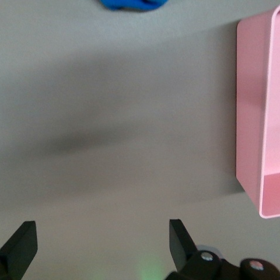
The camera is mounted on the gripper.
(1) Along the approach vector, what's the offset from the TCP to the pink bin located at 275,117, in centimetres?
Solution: 25.3
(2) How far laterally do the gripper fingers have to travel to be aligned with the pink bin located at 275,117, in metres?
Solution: right by 0.300
